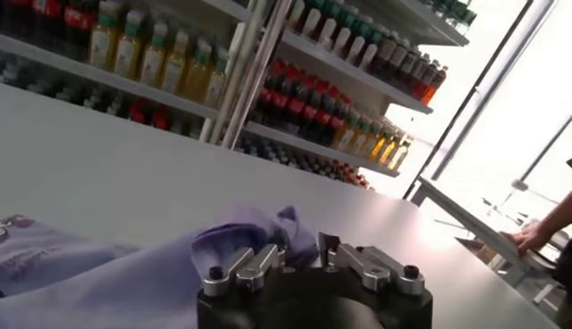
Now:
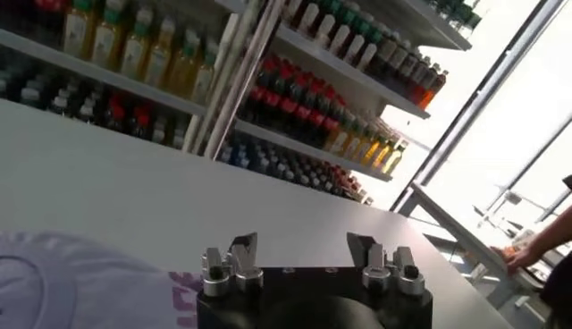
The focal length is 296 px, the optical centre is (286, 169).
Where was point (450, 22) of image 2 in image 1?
[446, 20]
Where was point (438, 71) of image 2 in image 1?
[438, 67]
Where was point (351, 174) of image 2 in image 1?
[359, 172]
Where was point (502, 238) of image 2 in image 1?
[511, 225]
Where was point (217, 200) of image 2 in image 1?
[240, 181]
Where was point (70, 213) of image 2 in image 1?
[121, 184]
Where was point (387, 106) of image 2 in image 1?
[390, 105]
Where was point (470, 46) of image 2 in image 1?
[467, 42]
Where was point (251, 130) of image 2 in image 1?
[261, 131]
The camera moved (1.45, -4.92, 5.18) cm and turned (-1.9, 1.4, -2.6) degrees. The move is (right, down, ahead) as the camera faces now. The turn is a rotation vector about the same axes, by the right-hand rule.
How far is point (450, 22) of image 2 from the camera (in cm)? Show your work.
In image 1: (446, 20)
Lens distortion: small
Without the rotation = (446, 20) rotated by (1.9, -1.4, 2.6) degrees = (446, 17)
Parallax in y = 17 - 22 = -5 px, too small to triangulate
Depth ~ 128.7 cm
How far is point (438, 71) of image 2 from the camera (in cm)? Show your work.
In image 1: (438, 67)
Lens distortion: small
Without the rotation = (438, 67) rotated by (1.9, -1.4, 2.6) degrees = (435, 64)
Parallax in y = 64 - 71 = -7 px, too small to triangulate
Depth ~ 132.0 cm
